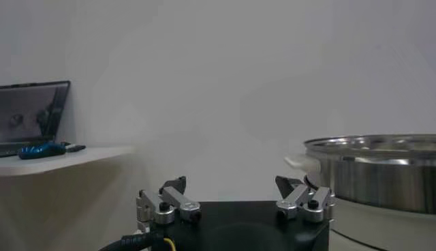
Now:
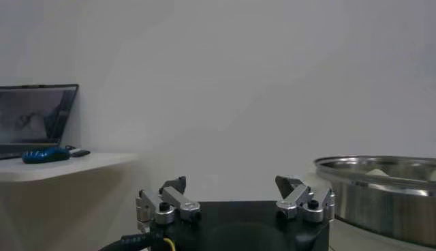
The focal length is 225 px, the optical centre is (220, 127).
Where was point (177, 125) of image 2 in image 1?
[171, 117]
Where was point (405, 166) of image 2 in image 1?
[391, 143]
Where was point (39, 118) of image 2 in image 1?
[33, 116]
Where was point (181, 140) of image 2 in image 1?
[176, 131]
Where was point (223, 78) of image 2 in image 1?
[214, 67]
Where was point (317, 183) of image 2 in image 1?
[307, 162]
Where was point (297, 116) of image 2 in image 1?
[289, 102]
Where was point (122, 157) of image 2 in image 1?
[118, 150]
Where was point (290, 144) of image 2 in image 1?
[283, 130]
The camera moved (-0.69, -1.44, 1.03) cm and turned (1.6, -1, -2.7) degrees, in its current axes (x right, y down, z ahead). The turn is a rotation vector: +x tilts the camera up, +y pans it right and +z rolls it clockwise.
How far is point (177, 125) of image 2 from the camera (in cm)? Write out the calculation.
Same point in image 1: (171, 117)
Lens distortion: small
With the camera's turn undone = (171, 117) rotated by (-1.6, 1, 2.7) degrees = (176, 121)
Parallax in y = 121 - 125 = -4 px, too small to triangulate
Depth ≈ 71.1 cm
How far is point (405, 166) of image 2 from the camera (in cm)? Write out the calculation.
Same point in image 1: (391, 143)
Lens distortion: small
With the camera's turn undone = (391, 143) rotated by (-1.6, 1, 2.7) degrees = (397, 158)
Parallax in x = 397 - 405 = -8 px, too small to triangulate
Depth ≈ 46.0 cm
